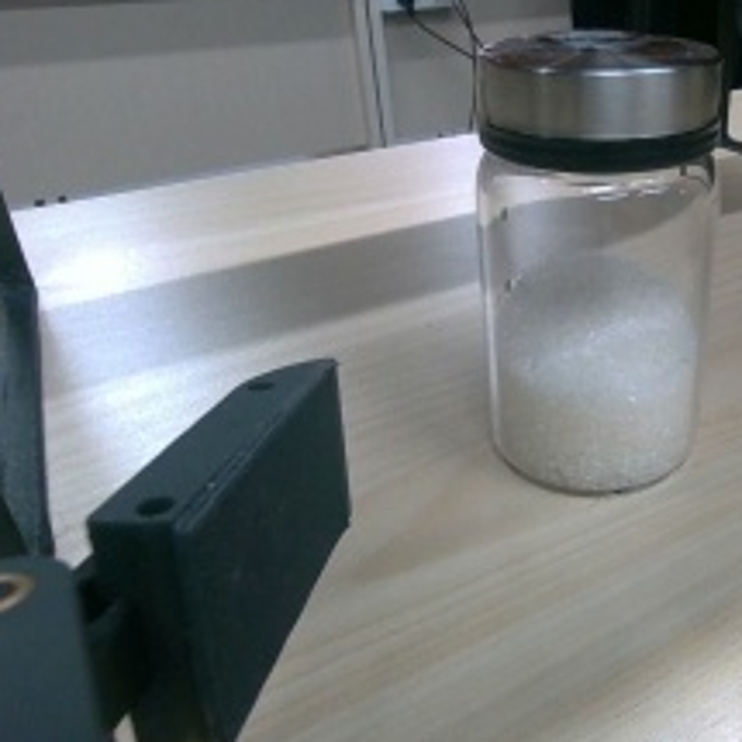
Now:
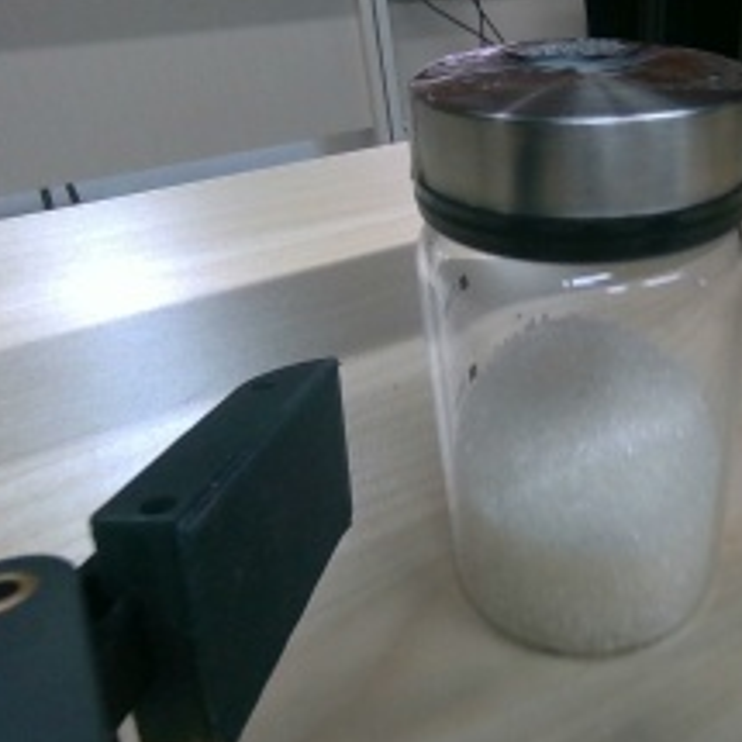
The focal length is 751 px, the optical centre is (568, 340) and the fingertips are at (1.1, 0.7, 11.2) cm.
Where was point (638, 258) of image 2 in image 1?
[636, 171]
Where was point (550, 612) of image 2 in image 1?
[569, 457]
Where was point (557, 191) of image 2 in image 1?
[581, 120]
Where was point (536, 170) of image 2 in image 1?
[568, 107]
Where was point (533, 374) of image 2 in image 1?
[554, 286]
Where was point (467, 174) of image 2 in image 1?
[521, 110]
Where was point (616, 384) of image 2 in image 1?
[616, 293]
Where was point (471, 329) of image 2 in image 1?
[507, 254]
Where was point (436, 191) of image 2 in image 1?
[497, 126]
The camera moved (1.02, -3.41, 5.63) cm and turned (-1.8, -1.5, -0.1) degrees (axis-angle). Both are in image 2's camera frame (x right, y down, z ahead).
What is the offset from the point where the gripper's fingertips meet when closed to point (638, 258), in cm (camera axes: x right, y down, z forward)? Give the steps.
Same point in image 1: (636, 171)
Lens distortion: small
Without the rotation = (636, 171) rotated by (1.8, 1.5, 0.1) degrees = (657, 146)
Shift in y = 146 - 258 = -112 px
Pixels from centre = 146 - 340 = -194 px
Depth = (focal length * move down - pixels from centre * move ahead) / shift = (751 * (-3.41) - (-194) * 5.63) / (-112) = (-2560.91 - (-1092.22)) / (-112) = -1468.69 / (-112) = 13.1 cm
Right of the camera = (x - centre x) * depth / focal length = (638 - 568) * 13.1 / 751 = 1.2 cm
Down from the camera = (y - centre y) * depth / focal length = (258 - 340) * 13.1 / 751 = -1.4 cm
From the fingertips = (right, down, depth) - fingertips = (1.2, -1.4, 13.1) - (1.1, 0.7, 11.2) = (0.1, -2.1, 1.9) cm
If I closed now, would that point be between the fingertips? no
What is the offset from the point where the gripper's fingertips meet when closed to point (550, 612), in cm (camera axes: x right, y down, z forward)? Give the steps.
Same point in image 1: (569, 457)
Lens distortion: small
Without the rotation = (569, 457) rotated by (1.8, 1.5, 0.1) degrees = (588, 433)
Shift in y = 433 - 612 = -179 px
Pixels from centre = 433 - 340 = 93 px
Depth = (focal length * move down - pixels from centre * move ahead) / shift = (751 * (-3.41) - 93 * 5.63) / (-179) = (-2560.91 - 523.59) / (-179) = -3084.5 / (-179) = 17.2 cm
Right of the camera = (x - centre x) * depth / focal length = (550 - 568) * 17.2 / 751 = -0.4 cm
Down from the camera = (y - centre y) * depth / focal length = (612 - 340) * 17.2 / 751 = 6.2 cm
From the fingertips = (right, down, depth) - fingertips = (-0.4, 6.2, 17.2) - (1.1, 0.7, 11.2) = (-1.5, 5.5, 6.0) cm
If I closed now, would that point be between the fingertips? no
